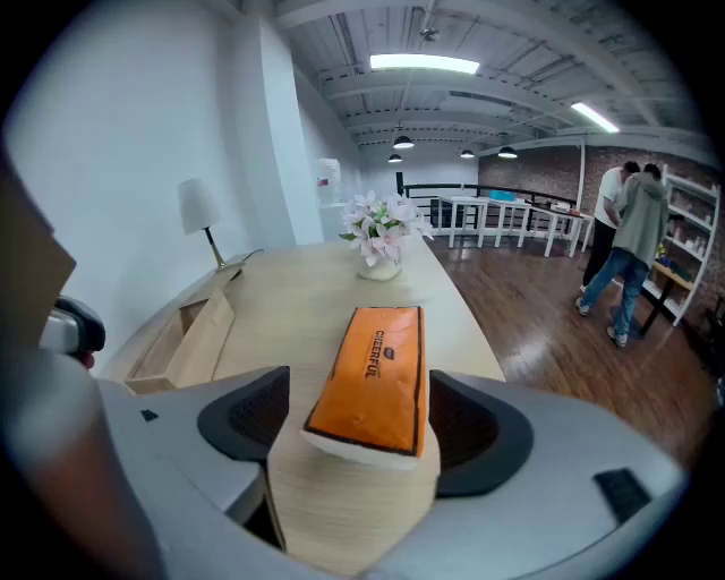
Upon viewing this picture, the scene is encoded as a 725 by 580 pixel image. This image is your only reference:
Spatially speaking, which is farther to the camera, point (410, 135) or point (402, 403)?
point (410, 135)

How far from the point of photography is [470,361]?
7.60 inches

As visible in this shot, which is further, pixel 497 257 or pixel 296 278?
pixel 497 257

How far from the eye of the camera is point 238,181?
0.833 meters

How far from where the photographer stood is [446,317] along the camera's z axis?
10.60 inches

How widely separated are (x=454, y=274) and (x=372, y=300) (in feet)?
5.677

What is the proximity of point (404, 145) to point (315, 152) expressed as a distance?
241.2 cm

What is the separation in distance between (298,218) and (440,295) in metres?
1.140

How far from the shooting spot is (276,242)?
3.637ft

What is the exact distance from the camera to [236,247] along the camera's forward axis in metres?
0.872

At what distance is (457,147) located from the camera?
12.347ft

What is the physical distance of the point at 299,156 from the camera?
43.23 inches

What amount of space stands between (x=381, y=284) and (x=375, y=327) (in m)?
0.223

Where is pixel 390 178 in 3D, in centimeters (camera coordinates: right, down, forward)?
(89.6, -329.1, 459.4)

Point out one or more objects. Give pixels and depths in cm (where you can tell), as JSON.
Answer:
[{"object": "long open wooden container", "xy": [187, 334]}, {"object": "orange tissue pack", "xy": [374, 380], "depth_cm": 12.6}]

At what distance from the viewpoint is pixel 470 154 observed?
145.81 inches

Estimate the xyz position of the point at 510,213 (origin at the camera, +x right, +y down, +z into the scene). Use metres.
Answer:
(2.856, -1.417, 2.489)

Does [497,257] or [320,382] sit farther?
[497,257]
